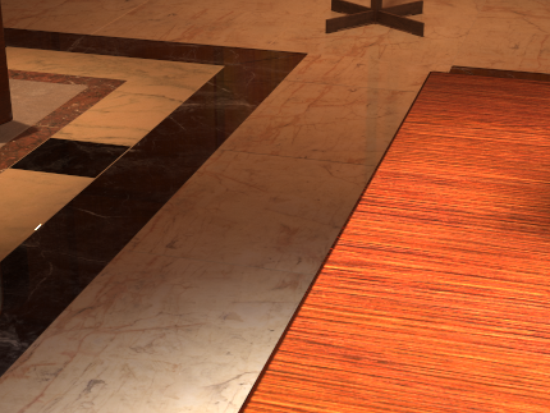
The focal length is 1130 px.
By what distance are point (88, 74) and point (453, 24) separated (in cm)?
144

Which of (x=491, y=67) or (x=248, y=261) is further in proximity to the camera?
(x=491, y=67)

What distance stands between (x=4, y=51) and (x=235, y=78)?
840mm

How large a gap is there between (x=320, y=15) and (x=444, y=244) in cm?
324

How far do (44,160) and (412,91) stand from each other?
3.95 feet

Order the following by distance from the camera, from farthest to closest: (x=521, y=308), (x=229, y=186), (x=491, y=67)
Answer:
(x=491, y=67) → (x=229, y=186) → (x=521, y=308)

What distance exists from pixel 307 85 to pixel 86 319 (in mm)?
1596

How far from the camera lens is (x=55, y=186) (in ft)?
9.33

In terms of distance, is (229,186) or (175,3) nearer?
(229,186)

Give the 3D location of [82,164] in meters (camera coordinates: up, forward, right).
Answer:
(0.11, 2.98, -0.50)

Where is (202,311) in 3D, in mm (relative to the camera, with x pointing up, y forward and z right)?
(-209, 2250, -143)

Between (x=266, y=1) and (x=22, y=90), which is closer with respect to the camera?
(x=22, y=90)

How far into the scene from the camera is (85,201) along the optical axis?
2.76 meters

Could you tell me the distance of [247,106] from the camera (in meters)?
3.42

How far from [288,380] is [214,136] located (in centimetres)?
219

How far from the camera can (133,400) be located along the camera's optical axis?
6.41 feet

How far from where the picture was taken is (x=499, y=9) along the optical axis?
14.9ft

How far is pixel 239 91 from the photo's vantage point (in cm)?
356

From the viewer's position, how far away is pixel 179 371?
2.04m

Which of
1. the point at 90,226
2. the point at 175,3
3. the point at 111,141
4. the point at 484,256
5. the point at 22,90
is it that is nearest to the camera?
the point at 484,256

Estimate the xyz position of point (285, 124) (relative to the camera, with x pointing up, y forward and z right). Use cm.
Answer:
(23, 327, 3)

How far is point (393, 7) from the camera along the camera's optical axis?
14.3 feet

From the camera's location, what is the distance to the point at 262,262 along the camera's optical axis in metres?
2.45
